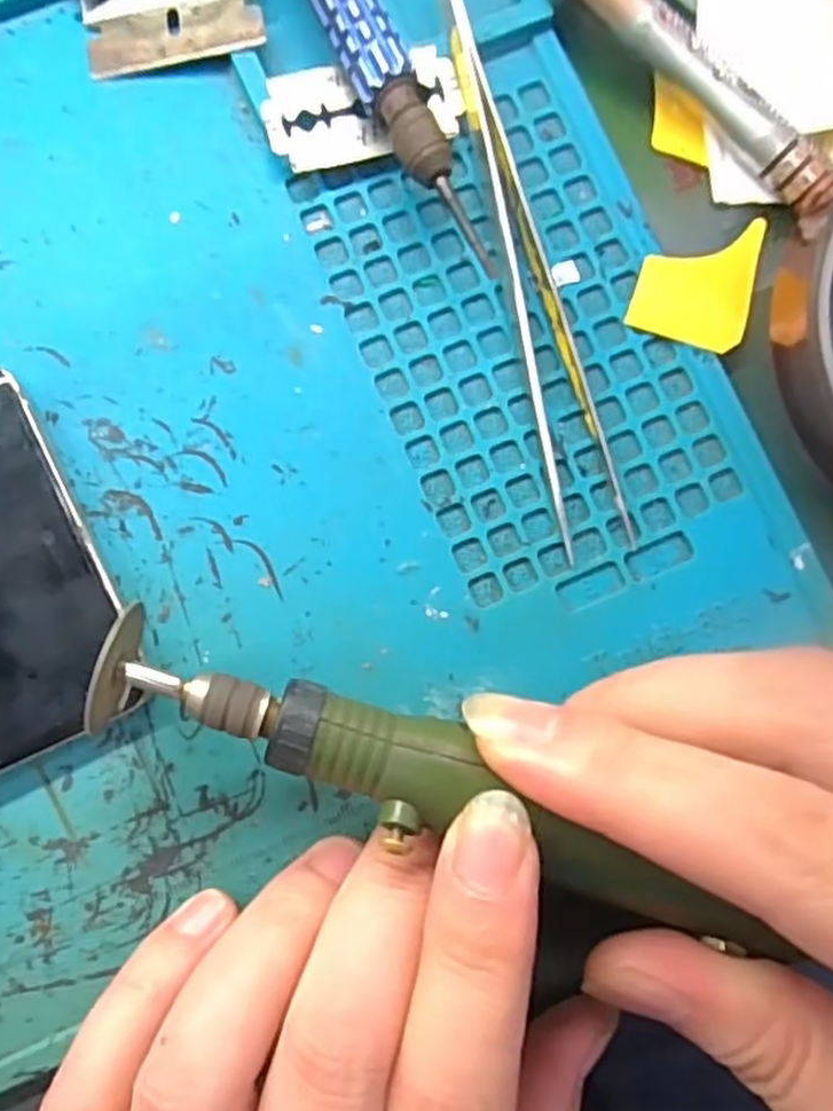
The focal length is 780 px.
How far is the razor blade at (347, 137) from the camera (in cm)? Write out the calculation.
Edge pixels: (264, 131), (462, 93)
Actual size ≈ 4.3 cm
Size in pixels = √((462 - 264)² + (131 - 93)²) = 202 px
Distance from the camera = focal length · actual size / size in pixels = 780 · 4.3 / 202 = 16.6 cm
